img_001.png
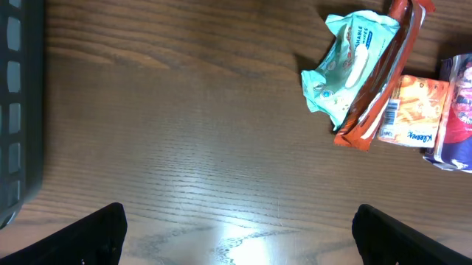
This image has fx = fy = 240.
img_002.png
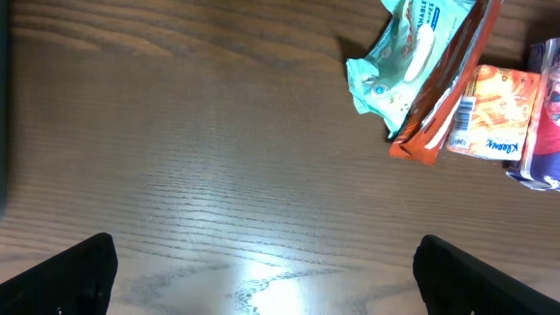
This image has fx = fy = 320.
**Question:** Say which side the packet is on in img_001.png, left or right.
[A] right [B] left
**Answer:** [A] right

